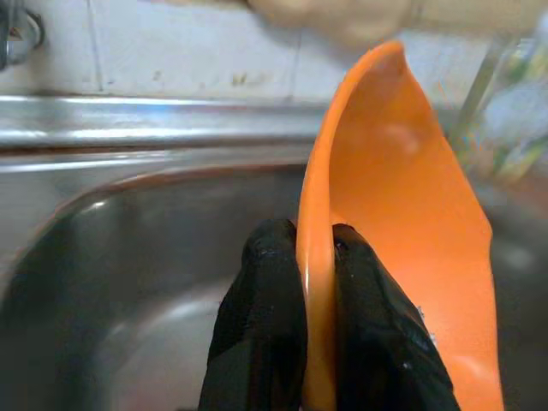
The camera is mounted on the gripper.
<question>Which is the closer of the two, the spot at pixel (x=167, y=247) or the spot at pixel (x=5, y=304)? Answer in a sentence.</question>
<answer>The spot at pixel (x=5, y=304) is nearer.</answer>
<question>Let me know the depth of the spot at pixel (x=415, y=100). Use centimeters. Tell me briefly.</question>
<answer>Close to 15.3 cm.</answer>
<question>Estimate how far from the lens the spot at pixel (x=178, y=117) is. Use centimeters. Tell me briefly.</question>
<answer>Approximately 31.7 cm.</answer>
